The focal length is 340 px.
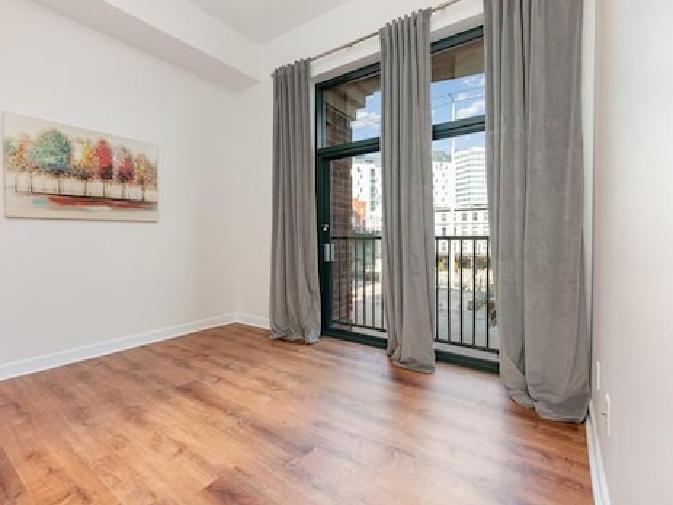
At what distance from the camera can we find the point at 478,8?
244 centimetres

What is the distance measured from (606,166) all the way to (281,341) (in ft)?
9.04

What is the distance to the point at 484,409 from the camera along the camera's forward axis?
80.7 inches

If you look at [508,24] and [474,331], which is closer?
[508,24]

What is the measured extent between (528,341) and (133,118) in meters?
3.60

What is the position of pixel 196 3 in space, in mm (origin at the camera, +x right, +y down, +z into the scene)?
(-1314, -2307, 2991)

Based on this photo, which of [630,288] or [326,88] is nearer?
[630,288]

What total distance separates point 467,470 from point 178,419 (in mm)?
1468

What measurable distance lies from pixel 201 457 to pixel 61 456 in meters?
0.65

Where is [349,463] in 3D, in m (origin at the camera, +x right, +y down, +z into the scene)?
(0.04, 0.93, 1.53)

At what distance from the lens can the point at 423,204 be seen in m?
2.57

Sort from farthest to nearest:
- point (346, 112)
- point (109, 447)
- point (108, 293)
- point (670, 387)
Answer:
1. point (346, 112)
2. point (108, 293)
3. point (109, 447)
4. point (670, 387)

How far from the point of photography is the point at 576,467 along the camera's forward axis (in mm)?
1576

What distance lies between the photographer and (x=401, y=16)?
9.03 ft

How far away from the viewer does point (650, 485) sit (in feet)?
2.77

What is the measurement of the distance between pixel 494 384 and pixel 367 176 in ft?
6.62

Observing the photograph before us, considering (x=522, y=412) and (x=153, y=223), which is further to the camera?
(x=153, y=223)

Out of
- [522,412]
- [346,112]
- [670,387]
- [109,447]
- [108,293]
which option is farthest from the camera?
[346,112]

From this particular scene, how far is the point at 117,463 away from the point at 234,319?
2.61 m

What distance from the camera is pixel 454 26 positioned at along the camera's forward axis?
2575mm

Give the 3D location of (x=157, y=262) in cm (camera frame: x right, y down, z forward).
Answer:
(-181, 10, 323)

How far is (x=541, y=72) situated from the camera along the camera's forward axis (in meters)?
2.11

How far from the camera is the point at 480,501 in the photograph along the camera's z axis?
1350 millimetres
